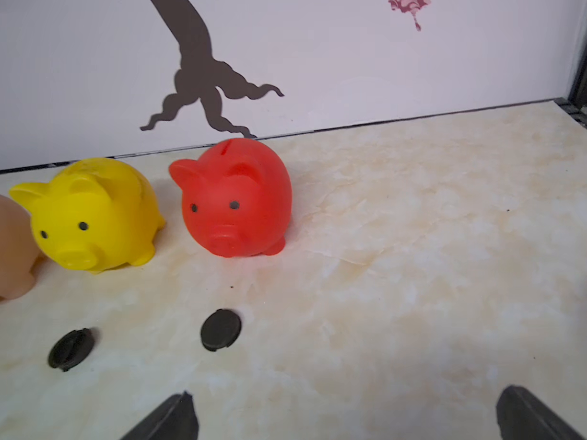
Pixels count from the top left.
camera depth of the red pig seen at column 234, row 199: 30 centimeters
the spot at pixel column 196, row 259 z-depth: 39 centimeters
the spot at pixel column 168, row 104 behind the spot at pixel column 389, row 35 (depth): 11 centimeters
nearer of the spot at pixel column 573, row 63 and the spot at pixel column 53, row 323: the spot at pixel column 53, row 323
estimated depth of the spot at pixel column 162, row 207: 48 centimeters
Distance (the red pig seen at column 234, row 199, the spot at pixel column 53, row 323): 23 centimeters
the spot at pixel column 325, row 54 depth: 52 centimeters
